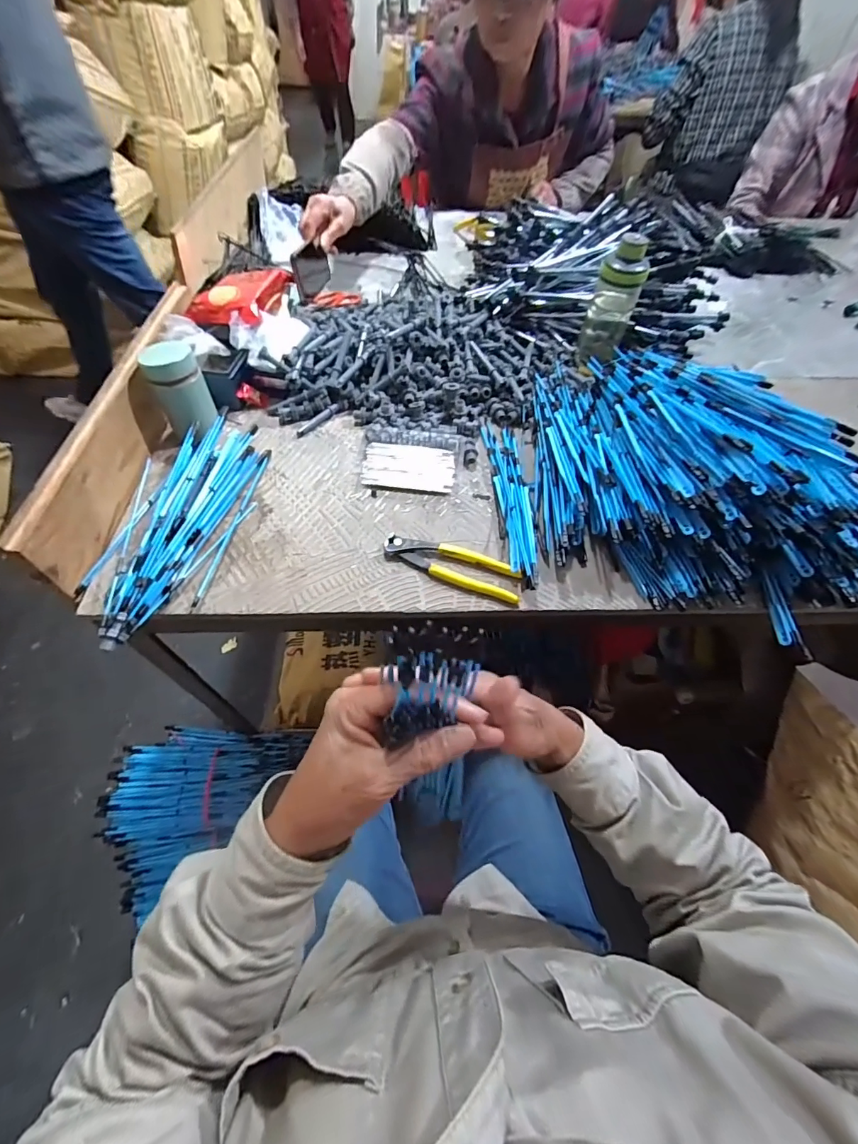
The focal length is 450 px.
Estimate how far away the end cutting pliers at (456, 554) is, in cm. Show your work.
Edges: (383, 551), (520, 597)
Real size across the view: about 16.9 cm
Apparent size = sqrt((520 - 383)^2 + (597 - 551)^2) = 145 px
Distance from the camera = focal length * real size / apparent size = 450 * 16.9 / 145 = 52.4 cm
